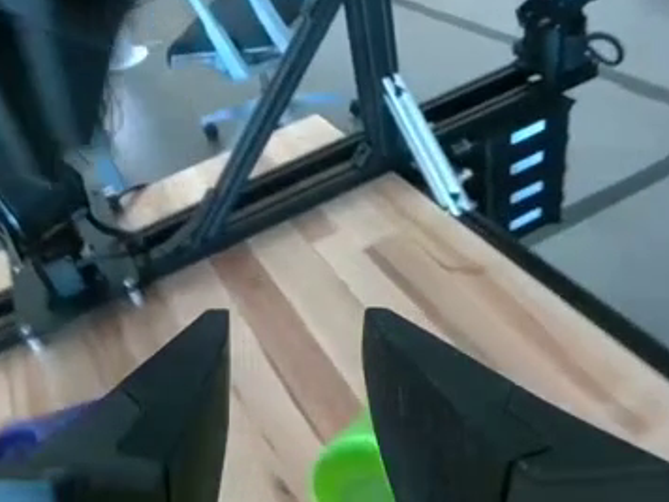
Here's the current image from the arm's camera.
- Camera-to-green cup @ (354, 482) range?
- Approx. 0.401 meters.
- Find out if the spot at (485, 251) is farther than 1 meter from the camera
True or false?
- False.
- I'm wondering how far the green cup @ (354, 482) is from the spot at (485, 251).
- Approx. 0.262 meters.
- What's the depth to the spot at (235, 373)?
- Approx. 0.509 meters.
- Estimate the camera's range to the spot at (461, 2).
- Approx. 3.241 meters.
